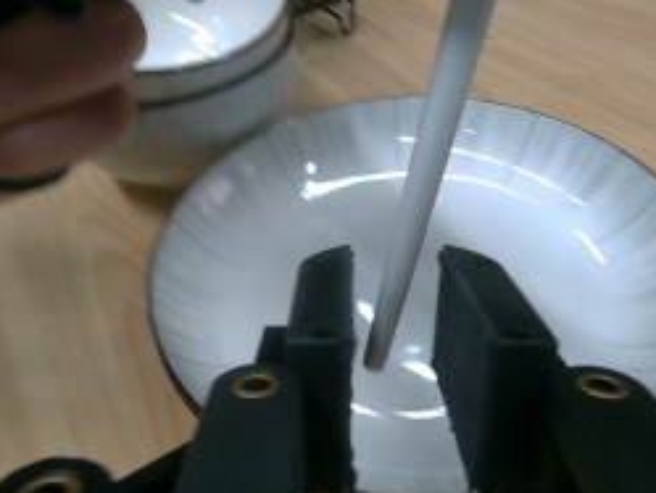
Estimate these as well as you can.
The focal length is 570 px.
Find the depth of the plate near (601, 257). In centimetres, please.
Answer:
20.5 cm
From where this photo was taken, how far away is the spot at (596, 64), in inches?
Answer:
13.6 in
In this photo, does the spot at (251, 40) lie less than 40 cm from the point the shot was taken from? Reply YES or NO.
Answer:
YES
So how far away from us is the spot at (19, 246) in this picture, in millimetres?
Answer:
263 mm
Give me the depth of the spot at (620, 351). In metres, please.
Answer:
0.176 m
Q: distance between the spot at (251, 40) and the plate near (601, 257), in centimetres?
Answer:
15.4 cm
